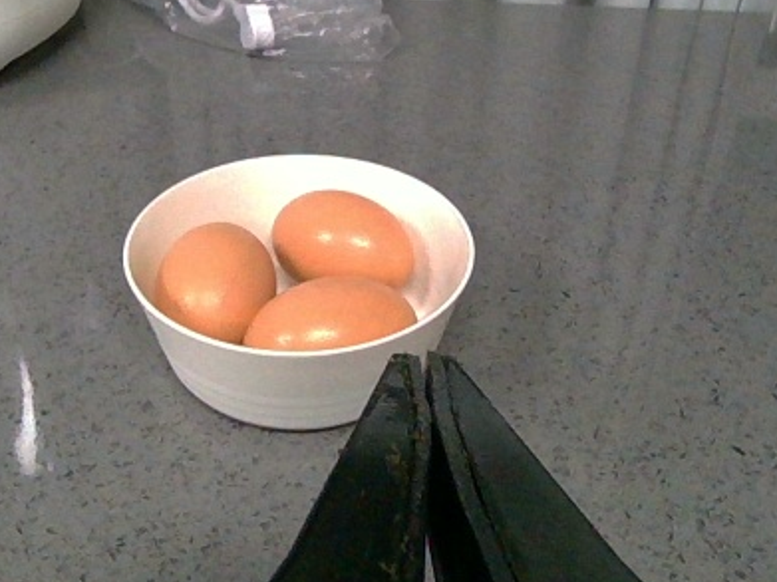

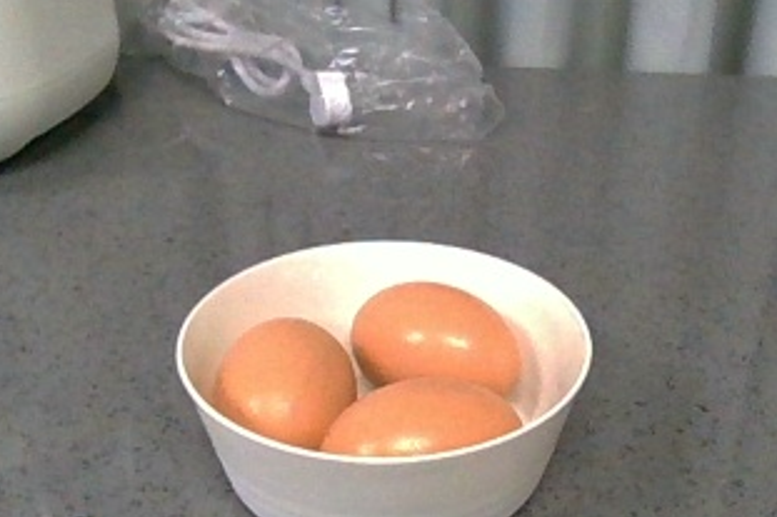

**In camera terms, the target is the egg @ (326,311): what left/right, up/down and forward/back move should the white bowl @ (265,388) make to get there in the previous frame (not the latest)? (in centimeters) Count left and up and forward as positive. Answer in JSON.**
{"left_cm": -1.8, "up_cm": 2.2, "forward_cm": 1.0}

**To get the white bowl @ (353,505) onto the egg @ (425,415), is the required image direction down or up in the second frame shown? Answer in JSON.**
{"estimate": "up"}

